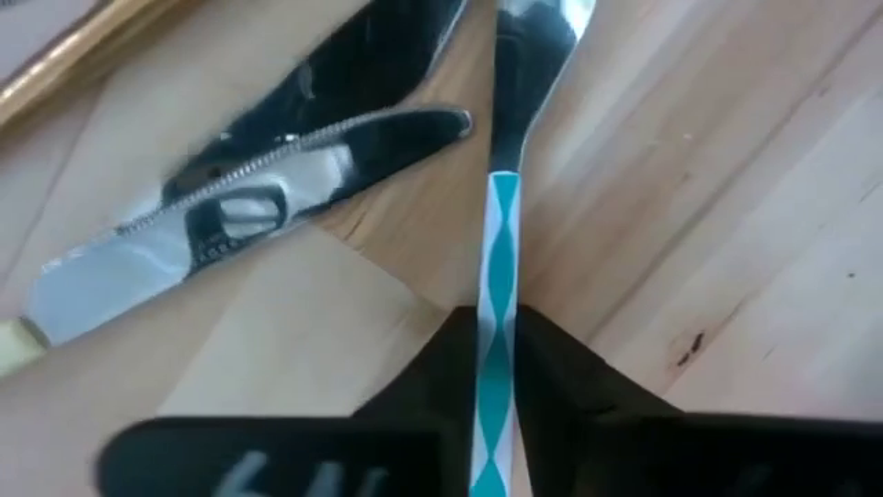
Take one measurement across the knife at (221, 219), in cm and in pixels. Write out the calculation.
True span: about 1.6 cm
Endpoints: (204, 185), (238, 252)
Span in the image = sqrt((238 - 204)^2 + (252 - 185)^2) = 75 px
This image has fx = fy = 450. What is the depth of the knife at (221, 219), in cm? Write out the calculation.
Distance from the camera = focal length * true span / span in the image = 450 * 1.6 / 75 = 9.6 cm
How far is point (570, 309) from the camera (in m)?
0.110
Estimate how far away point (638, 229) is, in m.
0.105
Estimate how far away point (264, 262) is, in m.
0.101
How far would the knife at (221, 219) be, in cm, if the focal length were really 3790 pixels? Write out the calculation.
Distance from the camera = focal length * true span / span in the image = 3790 * 1.6 / 75 = 80.9 cm
